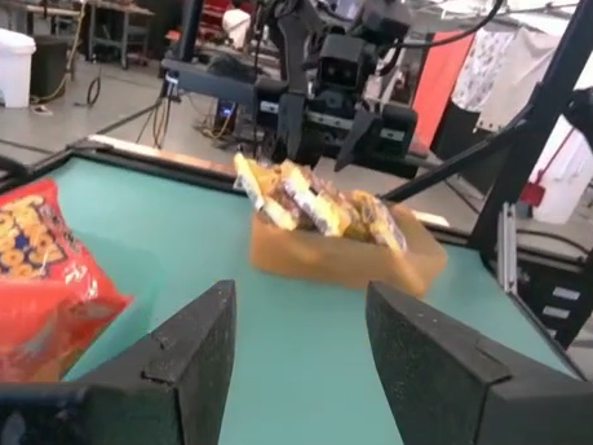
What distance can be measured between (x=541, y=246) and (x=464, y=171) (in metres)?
0.26

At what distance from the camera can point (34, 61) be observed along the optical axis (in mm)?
3677

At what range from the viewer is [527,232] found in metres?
0.86

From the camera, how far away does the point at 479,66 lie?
14.475 feet

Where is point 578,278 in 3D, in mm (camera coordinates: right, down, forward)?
(478, 96, 747)

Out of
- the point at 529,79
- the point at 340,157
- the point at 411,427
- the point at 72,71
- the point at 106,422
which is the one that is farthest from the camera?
the point at 72,71

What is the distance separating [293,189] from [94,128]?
363.9 cm

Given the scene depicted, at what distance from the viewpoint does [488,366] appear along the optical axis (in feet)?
0.21

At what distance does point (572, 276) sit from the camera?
2.447 feet

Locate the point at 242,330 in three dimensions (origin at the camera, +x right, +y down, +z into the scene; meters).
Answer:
(-0.054, 0.105, 0.404)

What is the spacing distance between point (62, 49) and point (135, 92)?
3.568 ft

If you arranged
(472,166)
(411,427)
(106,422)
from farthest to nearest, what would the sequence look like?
(472,166) > (411,427) > (106,422)

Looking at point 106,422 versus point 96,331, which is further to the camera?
point 96,331

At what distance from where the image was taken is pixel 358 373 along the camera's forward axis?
391mm

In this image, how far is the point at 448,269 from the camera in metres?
0.66

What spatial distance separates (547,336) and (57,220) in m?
0.58

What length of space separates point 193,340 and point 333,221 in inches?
16.71

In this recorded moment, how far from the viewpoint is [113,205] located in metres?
0.57

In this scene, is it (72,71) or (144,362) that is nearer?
(144,362)

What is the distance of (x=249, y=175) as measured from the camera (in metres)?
0.49

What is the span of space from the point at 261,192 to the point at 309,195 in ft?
0.19

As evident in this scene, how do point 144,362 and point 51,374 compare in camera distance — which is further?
point 51,374

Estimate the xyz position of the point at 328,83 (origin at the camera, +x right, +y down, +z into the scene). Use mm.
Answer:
(35, -156, 474)
